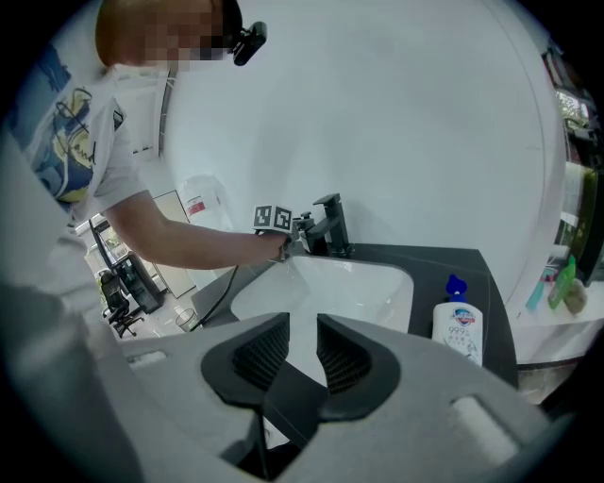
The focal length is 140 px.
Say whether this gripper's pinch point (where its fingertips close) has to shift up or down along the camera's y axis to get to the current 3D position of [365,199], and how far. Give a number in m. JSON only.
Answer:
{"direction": "up", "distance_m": 0.179}

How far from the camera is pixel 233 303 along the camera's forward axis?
37.3cm

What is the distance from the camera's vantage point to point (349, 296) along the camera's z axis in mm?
407

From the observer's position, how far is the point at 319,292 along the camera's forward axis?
479 mm

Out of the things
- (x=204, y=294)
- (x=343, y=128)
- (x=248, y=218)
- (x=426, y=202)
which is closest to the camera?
(x=426, y=202)

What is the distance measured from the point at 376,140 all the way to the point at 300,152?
24.2 centimetres

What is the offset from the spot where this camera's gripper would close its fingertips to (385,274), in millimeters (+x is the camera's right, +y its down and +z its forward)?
(221, 27, 225)

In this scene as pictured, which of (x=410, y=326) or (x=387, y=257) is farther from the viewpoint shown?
(x=387, y=257)

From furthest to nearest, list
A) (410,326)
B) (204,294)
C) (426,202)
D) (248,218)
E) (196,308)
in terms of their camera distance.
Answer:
(248,218) → (204,294) → (196,308) → (426,202) → (410,326)

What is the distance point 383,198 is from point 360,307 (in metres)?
0.312

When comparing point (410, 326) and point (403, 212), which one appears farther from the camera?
point (403, 212)

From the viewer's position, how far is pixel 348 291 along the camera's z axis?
409mm

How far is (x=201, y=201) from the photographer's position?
0.835 m

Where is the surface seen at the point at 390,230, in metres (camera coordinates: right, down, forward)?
(0.258, -0.036, 0.378)

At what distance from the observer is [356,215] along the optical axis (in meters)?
0.424

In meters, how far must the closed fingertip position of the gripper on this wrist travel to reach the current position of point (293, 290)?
0.403

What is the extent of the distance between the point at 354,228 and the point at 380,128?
0.297 meters

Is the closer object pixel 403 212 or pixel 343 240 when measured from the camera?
pixel 403 212

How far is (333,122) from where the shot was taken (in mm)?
323

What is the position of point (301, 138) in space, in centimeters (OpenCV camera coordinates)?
(-0.2, -33.9, 40.2)

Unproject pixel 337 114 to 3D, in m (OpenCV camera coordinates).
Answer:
(0.096, -0.350, 0.306)

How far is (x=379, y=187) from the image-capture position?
343 millimetres

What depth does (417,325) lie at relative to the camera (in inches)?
6.79

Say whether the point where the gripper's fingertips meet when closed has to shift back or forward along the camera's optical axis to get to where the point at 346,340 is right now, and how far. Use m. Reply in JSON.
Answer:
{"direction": "back", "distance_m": 0.038}

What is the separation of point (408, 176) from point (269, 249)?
1.291 feet

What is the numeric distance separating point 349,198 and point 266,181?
0.375m

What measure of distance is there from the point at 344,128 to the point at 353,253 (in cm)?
36.1
